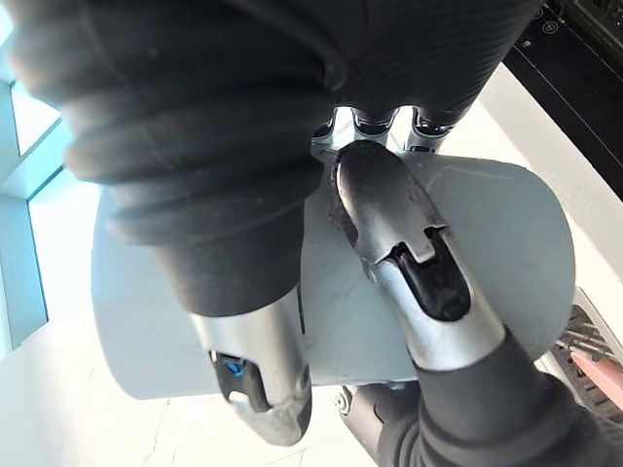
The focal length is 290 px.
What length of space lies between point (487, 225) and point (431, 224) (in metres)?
0.038

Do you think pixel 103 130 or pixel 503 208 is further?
pixel 503 208

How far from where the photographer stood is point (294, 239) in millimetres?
64

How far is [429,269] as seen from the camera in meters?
0.069

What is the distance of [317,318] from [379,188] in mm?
41

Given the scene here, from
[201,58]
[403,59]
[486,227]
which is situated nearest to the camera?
[201,58]

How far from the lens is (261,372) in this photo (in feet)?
0.232

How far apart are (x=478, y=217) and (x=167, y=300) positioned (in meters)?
0.101

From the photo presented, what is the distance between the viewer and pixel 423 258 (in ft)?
0.224

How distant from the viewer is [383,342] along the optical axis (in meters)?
0.089

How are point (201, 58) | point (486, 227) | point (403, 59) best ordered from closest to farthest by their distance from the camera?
point (201, 58) → point (403, 59) → point (486, 227)

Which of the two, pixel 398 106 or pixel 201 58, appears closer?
pixel 201 58

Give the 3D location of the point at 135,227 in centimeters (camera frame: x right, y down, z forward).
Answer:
(-3.1, -0.3, 5.4)

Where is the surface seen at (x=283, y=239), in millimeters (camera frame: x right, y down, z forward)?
(-4, -1, 61)

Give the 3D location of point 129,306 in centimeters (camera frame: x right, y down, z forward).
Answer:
(-5.1, 1.8, 8.7)

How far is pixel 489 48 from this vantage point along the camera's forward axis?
0.064 m

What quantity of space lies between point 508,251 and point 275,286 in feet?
0.262

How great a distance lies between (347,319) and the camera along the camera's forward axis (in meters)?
0.087

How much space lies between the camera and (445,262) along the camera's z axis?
0.227ft

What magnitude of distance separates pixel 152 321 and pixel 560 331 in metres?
0.134

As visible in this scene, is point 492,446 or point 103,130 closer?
point 103,130

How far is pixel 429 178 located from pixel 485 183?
0.020 meters

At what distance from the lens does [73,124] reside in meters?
0.047
